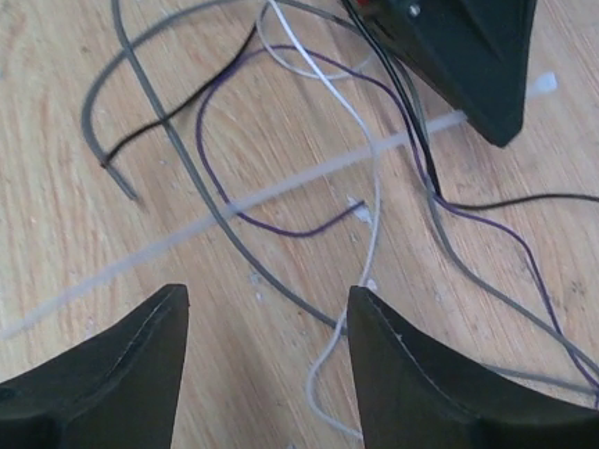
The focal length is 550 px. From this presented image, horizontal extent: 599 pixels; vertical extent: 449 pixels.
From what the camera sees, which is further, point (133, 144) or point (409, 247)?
point (409, 247)

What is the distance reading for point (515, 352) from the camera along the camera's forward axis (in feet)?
0.87

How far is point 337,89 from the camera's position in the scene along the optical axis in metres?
0.28

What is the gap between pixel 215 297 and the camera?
8.59 inches

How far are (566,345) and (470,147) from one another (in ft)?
0.37

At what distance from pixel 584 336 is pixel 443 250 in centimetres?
9.2

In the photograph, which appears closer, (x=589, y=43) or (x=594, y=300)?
(x=594, y=300)

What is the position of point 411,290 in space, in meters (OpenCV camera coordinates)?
(0.052, 0.031, 0.254)

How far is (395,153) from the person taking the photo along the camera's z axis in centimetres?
27.8

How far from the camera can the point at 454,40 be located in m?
0.21

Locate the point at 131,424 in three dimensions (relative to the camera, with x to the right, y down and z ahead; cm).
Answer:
(-2.9, 3.4, 9.1)

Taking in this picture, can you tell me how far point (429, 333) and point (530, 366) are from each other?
5.8 centimetres

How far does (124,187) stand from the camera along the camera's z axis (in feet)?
0.72

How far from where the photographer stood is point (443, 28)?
0.21 metres

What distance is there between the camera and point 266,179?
24.5 cm

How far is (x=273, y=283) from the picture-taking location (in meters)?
0.23

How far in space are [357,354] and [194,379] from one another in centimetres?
9.5

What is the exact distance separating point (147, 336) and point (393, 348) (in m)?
0.05

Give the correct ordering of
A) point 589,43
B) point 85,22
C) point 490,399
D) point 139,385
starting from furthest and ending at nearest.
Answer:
1. point 589,43
2. point 85,22
3. point 139,385
4. point 490,399

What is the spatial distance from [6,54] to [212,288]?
0.13m

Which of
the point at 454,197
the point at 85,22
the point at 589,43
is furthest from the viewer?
the point at 589,43

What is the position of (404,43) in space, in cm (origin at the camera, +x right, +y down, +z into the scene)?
(4.2, -7.2, 22.0)

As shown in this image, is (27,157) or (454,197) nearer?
(27,157)
